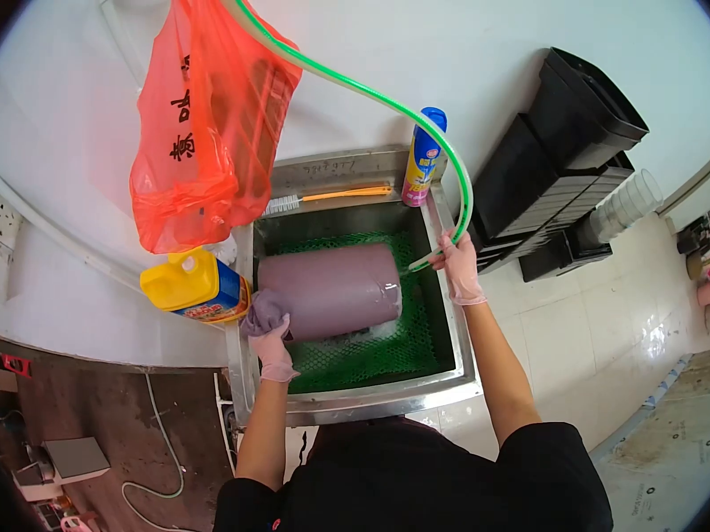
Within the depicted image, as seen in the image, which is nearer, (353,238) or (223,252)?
(223,252)

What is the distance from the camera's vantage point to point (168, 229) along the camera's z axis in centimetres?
23.6

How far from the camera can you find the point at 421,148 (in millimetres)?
511

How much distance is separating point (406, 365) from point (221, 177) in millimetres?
631

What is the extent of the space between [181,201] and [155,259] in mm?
362

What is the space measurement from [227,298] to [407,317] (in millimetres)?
524

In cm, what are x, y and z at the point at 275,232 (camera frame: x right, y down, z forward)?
(-22.7, -9.4, 75.5)

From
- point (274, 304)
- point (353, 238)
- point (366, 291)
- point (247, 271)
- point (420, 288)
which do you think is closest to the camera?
point (274, 304)

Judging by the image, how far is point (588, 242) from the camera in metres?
0.92

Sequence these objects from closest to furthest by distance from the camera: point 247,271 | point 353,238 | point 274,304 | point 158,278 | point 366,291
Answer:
1. point 158,278
2. point 274,304
3. point 366,291
4. point 247,271
5. point 353,238

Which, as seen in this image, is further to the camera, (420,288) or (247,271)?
(420,288)

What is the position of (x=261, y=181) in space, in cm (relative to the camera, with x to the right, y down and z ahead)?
(-13.8, -12.3, 37.3)

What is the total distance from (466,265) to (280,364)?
0.37 metres

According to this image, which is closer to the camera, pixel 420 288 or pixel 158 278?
pixel 158 278

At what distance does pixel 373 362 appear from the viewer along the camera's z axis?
72.1cm

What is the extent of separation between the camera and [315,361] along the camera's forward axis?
2.476 feet

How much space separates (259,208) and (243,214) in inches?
1.07

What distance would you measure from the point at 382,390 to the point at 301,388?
27.4 centimetres

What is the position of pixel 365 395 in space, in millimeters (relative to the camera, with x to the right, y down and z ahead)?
(21, 284, 555)

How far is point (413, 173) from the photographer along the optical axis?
1.918 ft

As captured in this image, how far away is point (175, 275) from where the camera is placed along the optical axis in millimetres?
382

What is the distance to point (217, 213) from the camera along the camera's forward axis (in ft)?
0.83

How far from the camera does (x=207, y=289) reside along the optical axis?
0.41 metres
